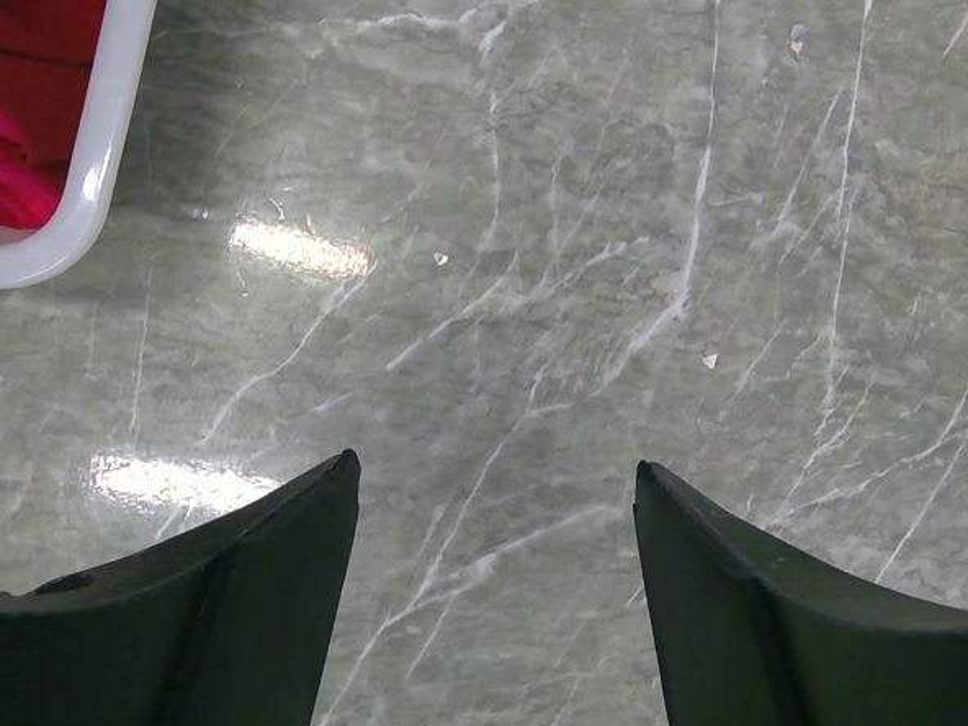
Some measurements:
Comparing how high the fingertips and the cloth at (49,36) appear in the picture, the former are lower.
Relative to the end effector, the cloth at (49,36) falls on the left.
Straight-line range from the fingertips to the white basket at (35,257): 18.1 cm.
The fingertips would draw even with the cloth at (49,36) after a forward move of 14.6 cm.
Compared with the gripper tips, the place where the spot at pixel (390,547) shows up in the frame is lower.
